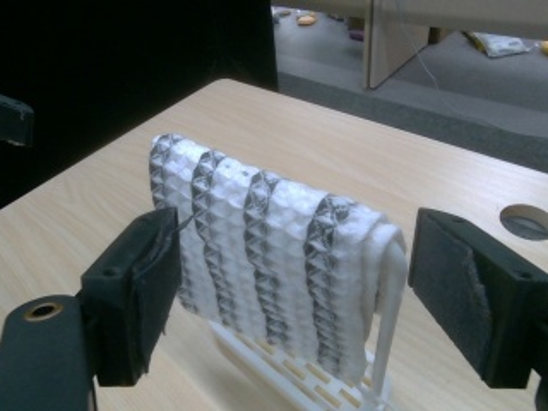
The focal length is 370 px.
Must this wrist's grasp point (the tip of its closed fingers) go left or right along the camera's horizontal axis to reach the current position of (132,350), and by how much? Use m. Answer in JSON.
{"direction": "left", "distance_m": 0.031}

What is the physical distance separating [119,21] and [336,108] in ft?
3.170

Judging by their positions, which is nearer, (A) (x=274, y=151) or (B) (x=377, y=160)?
(B) (x=377, y=160)

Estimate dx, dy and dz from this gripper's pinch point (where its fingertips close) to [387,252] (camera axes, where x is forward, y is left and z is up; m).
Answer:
(0.035, -0.040, -0.012)

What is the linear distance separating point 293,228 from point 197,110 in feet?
1.673

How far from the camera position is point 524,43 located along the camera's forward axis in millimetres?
1876

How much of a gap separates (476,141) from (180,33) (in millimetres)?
1174

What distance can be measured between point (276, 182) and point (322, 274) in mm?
46

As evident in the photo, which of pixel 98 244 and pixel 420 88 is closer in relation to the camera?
pixel 98 244

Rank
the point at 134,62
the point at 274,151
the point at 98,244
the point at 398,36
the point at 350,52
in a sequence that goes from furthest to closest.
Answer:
1. the point at 350,52
2. the point at 398,36
3. the point at 134,62
4. the point at 274,151
5. the point at 98,244

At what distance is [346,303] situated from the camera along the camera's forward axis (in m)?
0.166

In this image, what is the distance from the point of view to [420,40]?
1.922 meters

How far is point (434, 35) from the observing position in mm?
2022

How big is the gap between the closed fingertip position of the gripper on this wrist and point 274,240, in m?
0.059

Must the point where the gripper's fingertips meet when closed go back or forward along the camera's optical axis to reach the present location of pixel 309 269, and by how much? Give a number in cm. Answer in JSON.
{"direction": "forward", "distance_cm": 5.5}

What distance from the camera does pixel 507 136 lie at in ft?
4.726

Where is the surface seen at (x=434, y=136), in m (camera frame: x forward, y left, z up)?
(1.495, -0.634, 0.275)

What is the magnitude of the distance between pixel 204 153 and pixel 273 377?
0.600ft

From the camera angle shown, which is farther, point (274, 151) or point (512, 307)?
point (274, 151)

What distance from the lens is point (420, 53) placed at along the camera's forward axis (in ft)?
6.488

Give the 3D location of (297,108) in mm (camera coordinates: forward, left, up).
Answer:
(588, -36, 152)

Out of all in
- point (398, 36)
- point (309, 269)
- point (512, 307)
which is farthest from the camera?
point (398, 36)

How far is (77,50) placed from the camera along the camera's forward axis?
103.5 cm

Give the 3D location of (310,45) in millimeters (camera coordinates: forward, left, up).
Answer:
(2224, -218, 955)

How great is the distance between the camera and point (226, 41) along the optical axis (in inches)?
58.08

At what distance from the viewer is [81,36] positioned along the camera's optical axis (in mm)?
1033

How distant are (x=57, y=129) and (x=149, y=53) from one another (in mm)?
405
